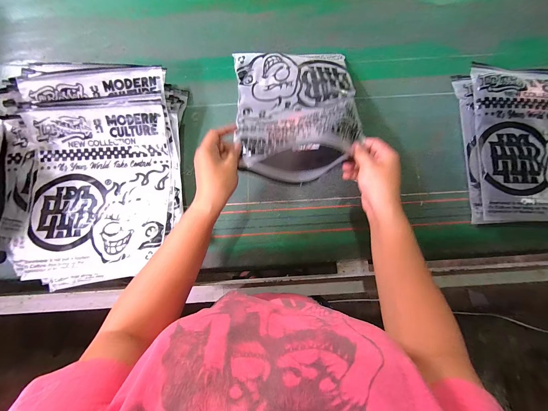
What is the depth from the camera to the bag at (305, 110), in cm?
44.1
